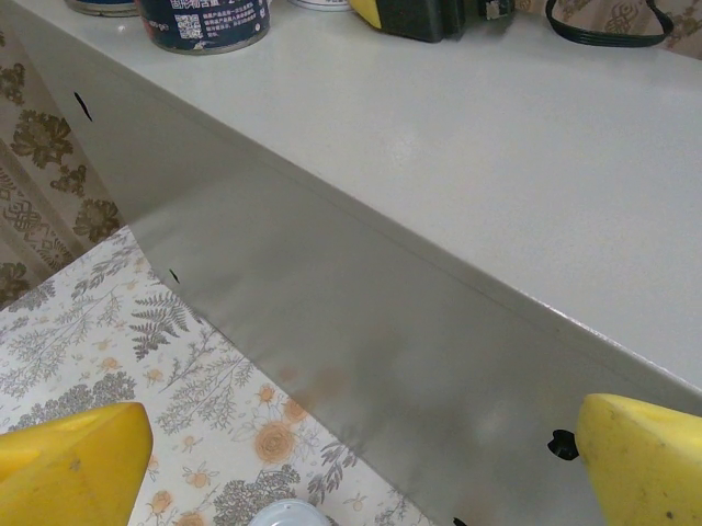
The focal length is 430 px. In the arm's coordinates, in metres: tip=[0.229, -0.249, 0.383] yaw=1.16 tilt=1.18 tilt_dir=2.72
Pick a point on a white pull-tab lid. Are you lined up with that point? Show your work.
White pull-tab lid: at (289, 509)
Going straight down, the gripper lands at: (363, 445)
Error right in the picture ≈ -0.060 m
Error up in the picture ≈ 0.045 m, ignoring height (the point only appears below the landing spot because of the viewpoint)
Picture right, in the arm's axes = (cos(yaw), sin(yaw)) = (cos(1.16), sin(1.16)) = (0.399, 0.917)
Picture up, in the arm's axes = (-sin(yaw), cos(yaw)) = (-0.917, 0.399)
Move = error right × picture right + error up × picture up = -0.060 × (0.399, 0.917) + 0.045 × (-0.917, 0.399) = (-0.065, -0.037) m
New position = tip + move = (0.229, -0.249) + (-0.065, -0.037) = (0.164, -0.286) m
Length of the move = √((-0.065)² + (-0.037)²) = 0.075 m
Lined up (within 0.02 m)? 0.075 ≥ 0.02, so no
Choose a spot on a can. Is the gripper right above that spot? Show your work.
Can: at (181, 26)
Going straight down, the gripper lands at: (363, 445)
Error right in the picture ≈ -0.092 m
Error up in the picture ≈ 0.209 m
Picture right, in the arm's axes = (cos(yaw), sin(yaw)) = (cos(1.16), sin(1.16)) = (0.399, 0.917)
Picture up, in the arm's axes = (-sin(yaw), cos(yaw)) = (-0.917, 0.399)
Move = error right × picture right + error up × picture up = -0.092 × (0.399, 0.917) + 0.209 × (-0.917, 0.399) = (-0.228, -0.001) m
New position = tip + move = (0.229, -0.249) + (-0.228, -0.001) = (0.001, -0.250) m
Length of the move = √((-0.228)² + (-0.001)²) = 0.228 m
Lined up (within 0.02 m)? 0.228 ≥ 0.02, so no
